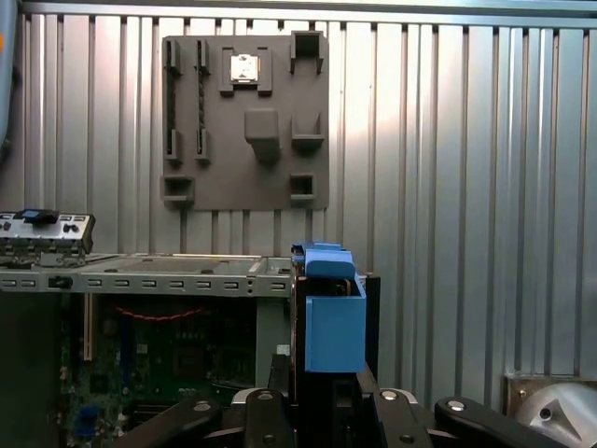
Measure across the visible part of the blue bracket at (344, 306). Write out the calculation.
Actual size ≈ 1.9 cm
Edges: (306, 310), (365, 304)
Size in pixels = √((365 - 306)² + (310 - 304)²) = 59 px
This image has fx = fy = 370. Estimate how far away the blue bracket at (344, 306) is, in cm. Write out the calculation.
Distance = focal length · actual size / size in pixels = 370 · 1.9 / 59 = 11.9 cm
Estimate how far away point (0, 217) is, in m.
0.34
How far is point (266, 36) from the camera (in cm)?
46.1
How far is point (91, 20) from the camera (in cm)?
46.8
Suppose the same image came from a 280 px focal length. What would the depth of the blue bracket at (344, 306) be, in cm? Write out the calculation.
Distance = focal length · actual size / size in pixels = 280 · 1.9 / 59 = 9.0 cm
